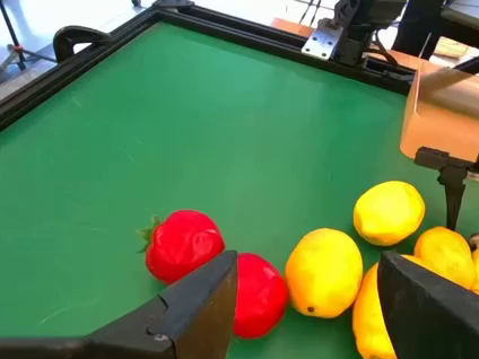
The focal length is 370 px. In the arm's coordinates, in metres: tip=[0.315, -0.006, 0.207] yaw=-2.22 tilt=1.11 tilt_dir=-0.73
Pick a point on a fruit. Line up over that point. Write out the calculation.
Fruit: pixel (324, 269)
Where the gripper would land: below the picture
Error right in the picture: about 0.055 m
Error up in the picture: about 0.106 m
Picture right, in the arm's axes = (cos(yaw), sin(yaw)) = (cos(-2.22), sin(-2.22)) = (-0.605, -0.797)
Picture up, in the arm's axes = (-sin(yaw), cos(yaw)) = (0.797, -0.605)
Move = error right * picture right + error up * picture up = 0.055 * (-0.605, -0.797) + 0.106 * (0.797, -0.605) = (0.051, -0.108) m
Goal = tip + move = (0.315, -0.006) + (0.051, -0.108) = (0.366, -0.114) m
Length of the move = sqrt(0.051^2 + (-0.108)^2) = 0.119 m
Lined up before moving (within 0.02 m)? 0.119 >= 0.02, so no
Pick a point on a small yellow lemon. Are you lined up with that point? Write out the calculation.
Small yellow lemon: pixel (443, 252)
Where the gripper would land: below the picture
Error right in the picture: about 0.180 m
Error up in the picture: about 0.147 m
Picture right, in the arm's axes = (cos(yaw), sin(yaw)) = (cos(-2.22), sin(-2.22)) = (-0.605, -0.797)
Picture up, in the arm's axes = (-sin(yaw), cos(yaw)) = (0.797, -0.605)
Move = error right * picture right + error up * picture up = 0.180 * (-0.605, -0.797) + 0.147 * (0.797, -0.605) = (0.008, -0.232) m
Goal = tip + move = (0.315, -0.006) + (0.008, -0.232) = (0.323, -0.238) m
Length of the move = sqrt(0.008^2 + (-0.232)^2) = 0.232 m
Lined up (within 0.02 m)? 0.232 >= 0.02, so no
